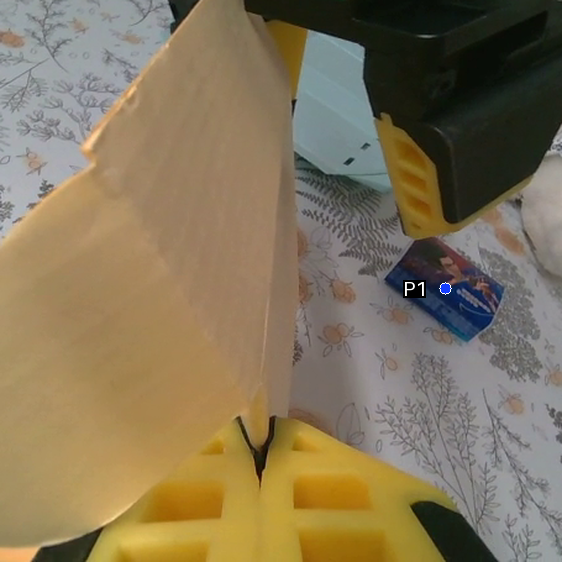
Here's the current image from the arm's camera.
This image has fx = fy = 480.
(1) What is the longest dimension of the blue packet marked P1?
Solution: 7.3 centimeters
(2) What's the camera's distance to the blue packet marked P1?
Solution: 32.9 centimeters
